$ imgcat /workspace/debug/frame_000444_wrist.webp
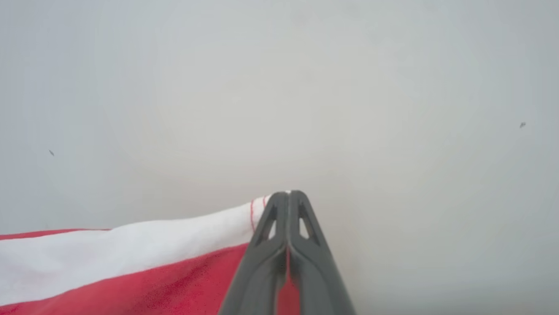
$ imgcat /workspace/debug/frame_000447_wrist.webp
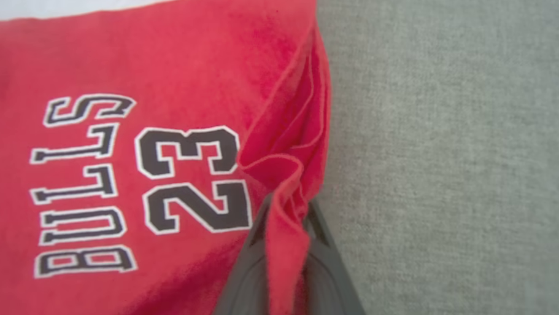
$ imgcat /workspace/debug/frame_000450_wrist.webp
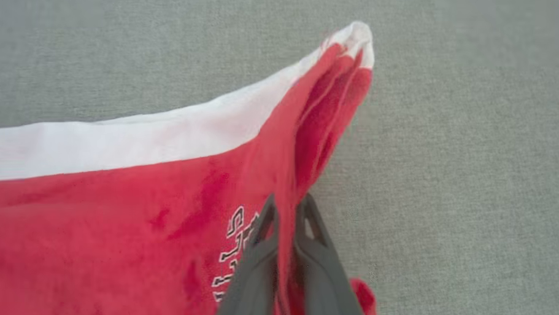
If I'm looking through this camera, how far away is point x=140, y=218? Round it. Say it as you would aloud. Seventeen centimetres
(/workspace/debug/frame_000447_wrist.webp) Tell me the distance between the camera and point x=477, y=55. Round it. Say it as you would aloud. Eleven centimetres
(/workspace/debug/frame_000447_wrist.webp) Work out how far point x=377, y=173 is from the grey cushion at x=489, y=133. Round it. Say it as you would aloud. Four centimetres
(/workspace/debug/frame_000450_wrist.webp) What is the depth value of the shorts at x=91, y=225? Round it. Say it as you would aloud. Seventeen centimetres
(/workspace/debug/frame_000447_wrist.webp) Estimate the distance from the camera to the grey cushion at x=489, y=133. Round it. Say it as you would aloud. Ten centimetres
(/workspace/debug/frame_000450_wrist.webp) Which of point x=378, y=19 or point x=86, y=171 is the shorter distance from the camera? Point x=86, y=171
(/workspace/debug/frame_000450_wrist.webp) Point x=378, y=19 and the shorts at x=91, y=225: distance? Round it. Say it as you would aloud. Twenty-three centimetres
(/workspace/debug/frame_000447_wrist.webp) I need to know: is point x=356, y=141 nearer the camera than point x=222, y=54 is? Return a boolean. True
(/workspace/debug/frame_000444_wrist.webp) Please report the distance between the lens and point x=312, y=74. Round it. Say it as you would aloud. Thirty-four centimetres
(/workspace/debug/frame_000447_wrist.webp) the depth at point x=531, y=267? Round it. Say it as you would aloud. Nine centimetres
